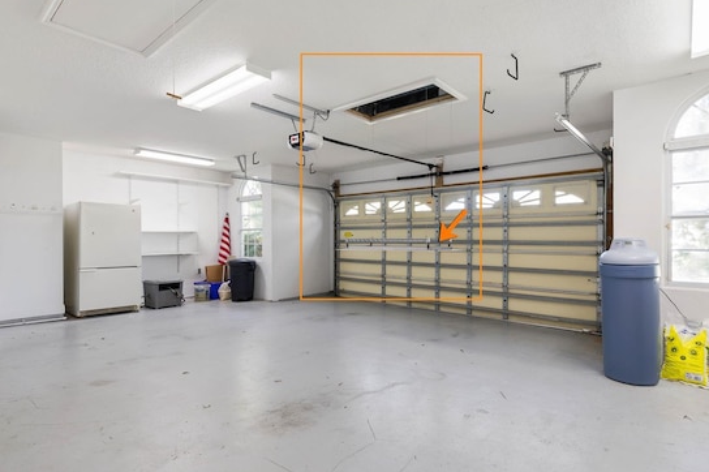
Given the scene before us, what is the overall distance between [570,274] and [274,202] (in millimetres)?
5591

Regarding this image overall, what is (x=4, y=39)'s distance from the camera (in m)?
3.11

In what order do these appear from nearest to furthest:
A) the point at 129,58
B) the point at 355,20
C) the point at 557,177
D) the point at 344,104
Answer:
the point at 355,20 → the point at 129,58 → the point at 344,104 → the point at 557,177

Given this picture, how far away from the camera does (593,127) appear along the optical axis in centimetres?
548

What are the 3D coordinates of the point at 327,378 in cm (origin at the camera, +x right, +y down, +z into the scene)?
(-25, 132, 355)

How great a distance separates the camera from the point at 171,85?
3996 millimetres

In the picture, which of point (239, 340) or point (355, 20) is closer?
point (355, 20)

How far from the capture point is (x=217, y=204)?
9.11 meters

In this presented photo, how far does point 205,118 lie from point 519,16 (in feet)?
12.8

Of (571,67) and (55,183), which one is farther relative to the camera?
(55,183)

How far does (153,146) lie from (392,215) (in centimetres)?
460

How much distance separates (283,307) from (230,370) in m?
3.61

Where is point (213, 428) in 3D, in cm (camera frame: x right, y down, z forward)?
(-97, 132, 262)

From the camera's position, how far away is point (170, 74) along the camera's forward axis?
372cm

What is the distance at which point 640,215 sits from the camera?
3.95 m

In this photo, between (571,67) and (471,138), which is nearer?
(571,67)

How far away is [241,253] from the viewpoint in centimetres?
896

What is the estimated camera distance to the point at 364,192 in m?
8.55

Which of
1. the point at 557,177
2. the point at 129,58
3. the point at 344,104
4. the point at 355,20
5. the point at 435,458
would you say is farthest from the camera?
the point at 557,177

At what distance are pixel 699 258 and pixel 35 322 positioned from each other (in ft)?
28.1

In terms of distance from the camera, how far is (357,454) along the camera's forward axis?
2.30 m

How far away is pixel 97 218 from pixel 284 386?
511cm

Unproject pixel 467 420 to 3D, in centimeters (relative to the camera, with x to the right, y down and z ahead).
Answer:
(80, 132, 273)
